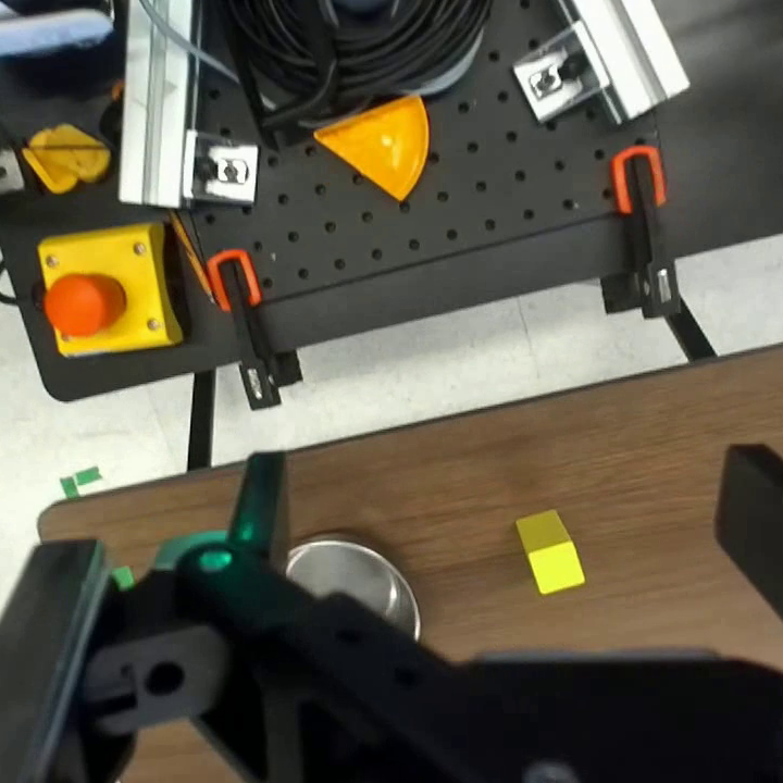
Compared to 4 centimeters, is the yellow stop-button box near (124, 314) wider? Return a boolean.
true
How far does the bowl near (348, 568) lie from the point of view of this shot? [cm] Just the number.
58.8
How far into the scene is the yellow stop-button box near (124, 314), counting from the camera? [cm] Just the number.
50.2
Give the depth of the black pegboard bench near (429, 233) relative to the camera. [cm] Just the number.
51.9
